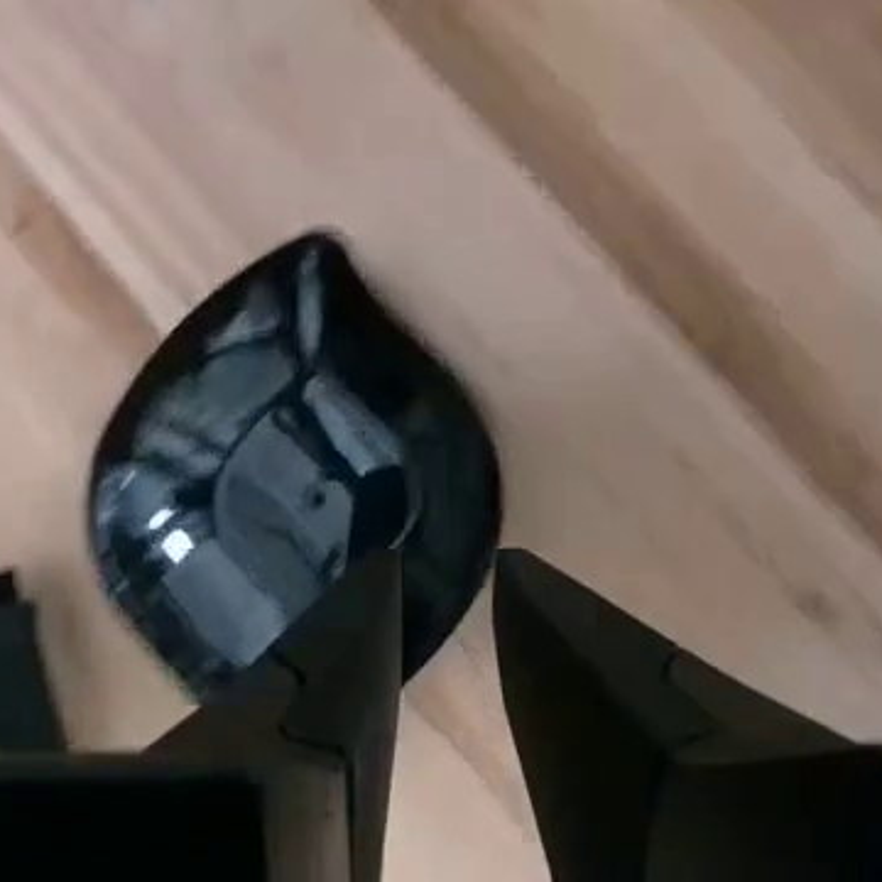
the glossy black plate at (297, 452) side relative to gripper (left/right):
left
tool tip to the glossy black plate along axis:
49 mm
